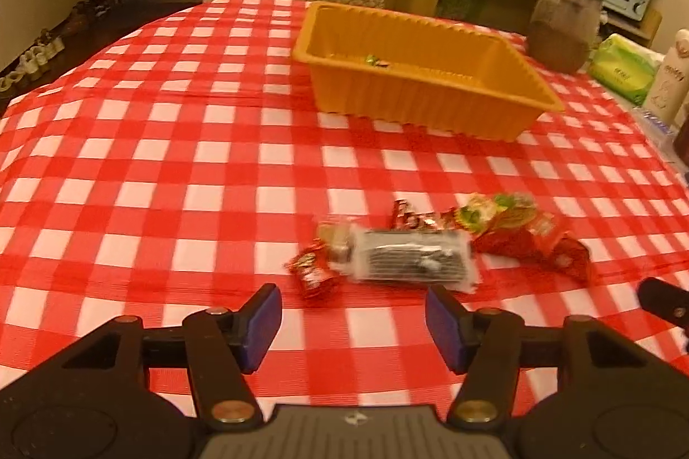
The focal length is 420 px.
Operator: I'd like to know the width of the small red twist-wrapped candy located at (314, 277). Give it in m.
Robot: 0.022 m
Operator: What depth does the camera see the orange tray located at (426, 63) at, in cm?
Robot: 54.0 cm
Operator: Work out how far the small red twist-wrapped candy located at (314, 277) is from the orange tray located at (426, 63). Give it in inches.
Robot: 15.4 in
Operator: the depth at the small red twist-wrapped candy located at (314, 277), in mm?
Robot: 243 mm
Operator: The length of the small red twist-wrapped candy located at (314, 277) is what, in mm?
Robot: 32 mm
